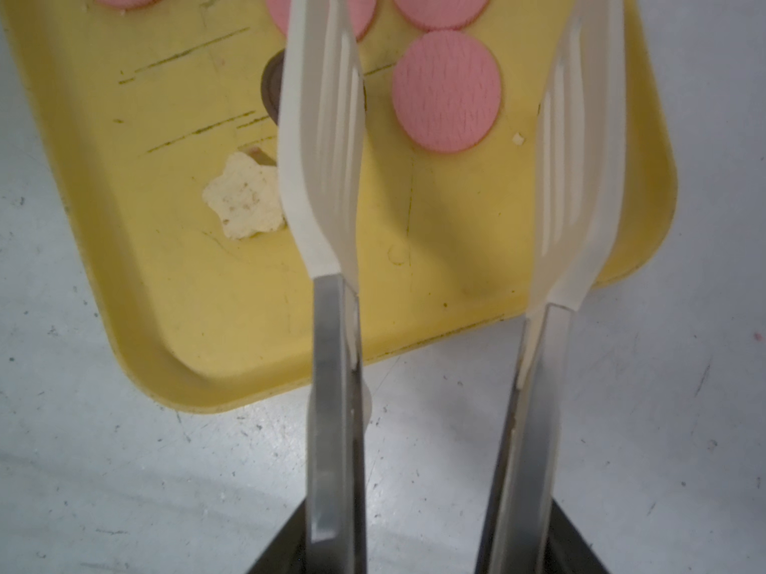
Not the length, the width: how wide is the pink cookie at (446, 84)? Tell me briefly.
My estimate is 0.043 m.
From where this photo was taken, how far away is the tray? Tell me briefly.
Looks like 0.128 m.
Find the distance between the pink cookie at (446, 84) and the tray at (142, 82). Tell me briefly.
My estimate is 0.116 m.
